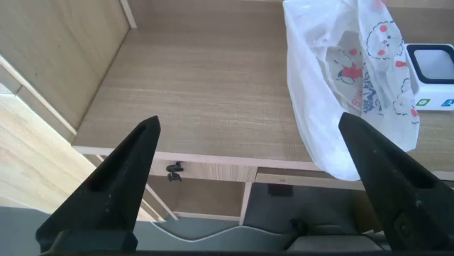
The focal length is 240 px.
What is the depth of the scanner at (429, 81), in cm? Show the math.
Actual size ≈ 12.5 cm
Opposite edges: (429, 43), (429, 110)
Size in the image = 110 − 43 = 67 px
Depth = focal length × actual size ÷ size in the image = 240 × 12.5 ÷ 67 = 44.8 cm
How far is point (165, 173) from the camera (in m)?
0.49
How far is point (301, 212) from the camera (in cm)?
104.2
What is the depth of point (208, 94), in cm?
45.9
